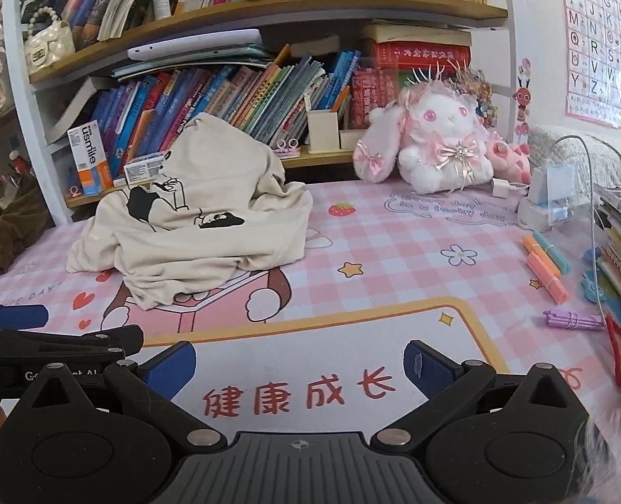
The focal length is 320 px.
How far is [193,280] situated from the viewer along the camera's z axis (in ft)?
1.029

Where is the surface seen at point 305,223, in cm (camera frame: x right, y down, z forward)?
(-0.6, -3.3, 37.0)

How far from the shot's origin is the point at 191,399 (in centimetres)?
21.0

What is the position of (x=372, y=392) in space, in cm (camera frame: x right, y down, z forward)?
(4.4, 9.9, 21.0)

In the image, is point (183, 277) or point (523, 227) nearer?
point (183, 277)

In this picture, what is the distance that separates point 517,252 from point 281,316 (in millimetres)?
287

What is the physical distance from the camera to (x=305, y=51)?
21.52 inches

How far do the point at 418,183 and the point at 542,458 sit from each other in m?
0.455

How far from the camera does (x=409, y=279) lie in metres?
0.310

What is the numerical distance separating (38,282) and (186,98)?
0.411 m

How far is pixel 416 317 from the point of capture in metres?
0.267

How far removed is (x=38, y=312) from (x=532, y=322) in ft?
1.400

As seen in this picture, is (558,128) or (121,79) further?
(558,128)

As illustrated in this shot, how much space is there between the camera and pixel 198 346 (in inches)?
10.08

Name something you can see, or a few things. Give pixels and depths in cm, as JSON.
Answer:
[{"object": "charger", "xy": [501, 188], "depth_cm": 45.1}, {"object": "pink plush rabbit", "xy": [435, 152], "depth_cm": 44.3}]

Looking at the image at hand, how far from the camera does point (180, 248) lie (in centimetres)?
32.2

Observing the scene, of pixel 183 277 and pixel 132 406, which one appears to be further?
pixel 183 277

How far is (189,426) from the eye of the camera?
5.8 cm
